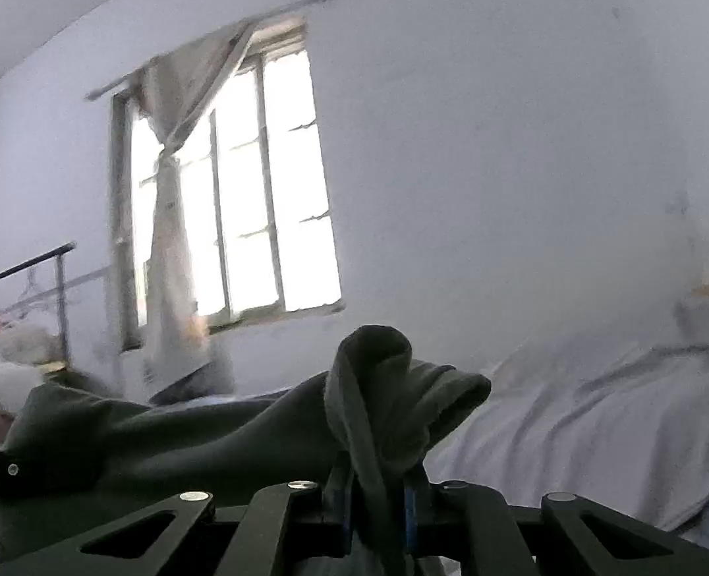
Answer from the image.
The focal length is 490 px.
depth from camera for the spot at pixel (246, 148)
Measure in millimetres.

1836 millimetres

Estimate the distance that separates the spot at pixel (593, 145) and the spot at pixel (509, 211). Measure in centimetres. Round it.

36 centimetres

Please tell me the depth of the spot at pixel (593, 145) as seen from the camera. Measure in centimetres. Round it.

139 centimetres

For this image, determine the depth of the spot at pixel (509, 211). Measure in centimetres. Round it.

144 centimetres

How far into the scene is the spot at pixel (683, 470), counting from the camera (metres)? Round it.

0.65 metres

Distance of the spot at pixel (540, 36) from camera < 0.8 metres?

No

